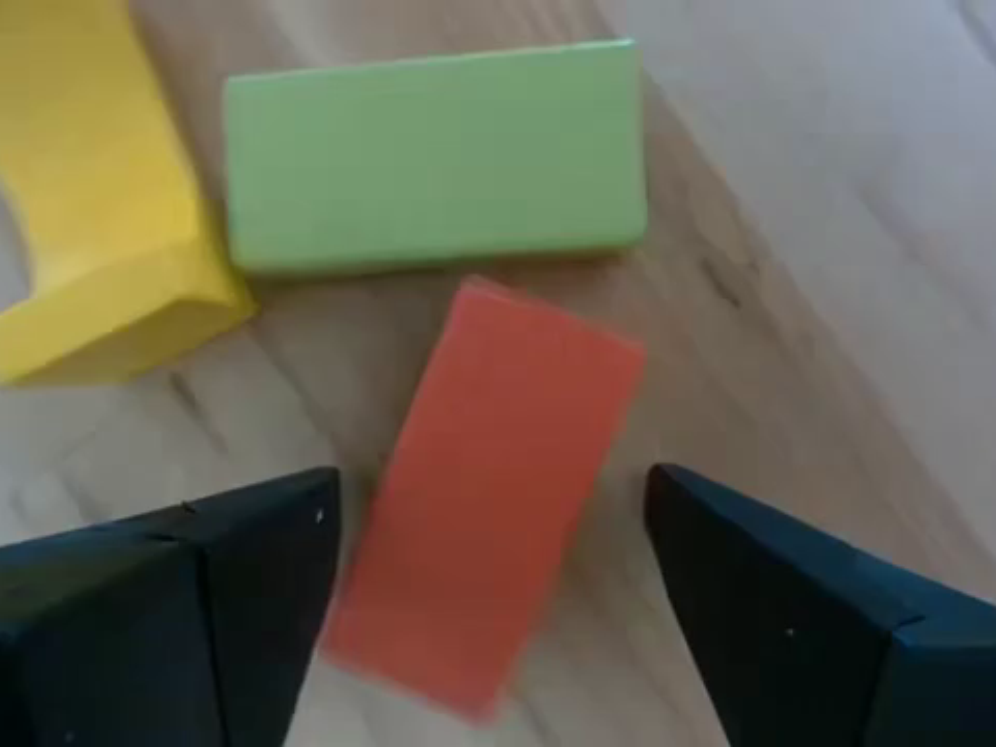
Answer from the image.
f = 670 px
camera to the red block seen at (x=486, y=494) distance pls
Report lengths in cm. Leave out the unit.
9.5

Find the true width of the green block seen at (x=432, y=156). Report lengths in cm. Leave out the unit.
2.9

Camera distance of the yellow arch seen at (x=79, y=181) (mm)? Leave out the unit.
93

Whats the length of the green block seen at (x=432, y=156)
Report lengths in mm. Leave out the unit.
59

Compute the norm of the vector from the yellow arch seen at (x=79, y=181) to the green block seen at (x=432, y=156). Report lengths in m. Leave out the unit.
0.049

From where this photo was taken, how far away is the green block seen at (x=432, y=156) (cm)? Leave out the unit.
9.5

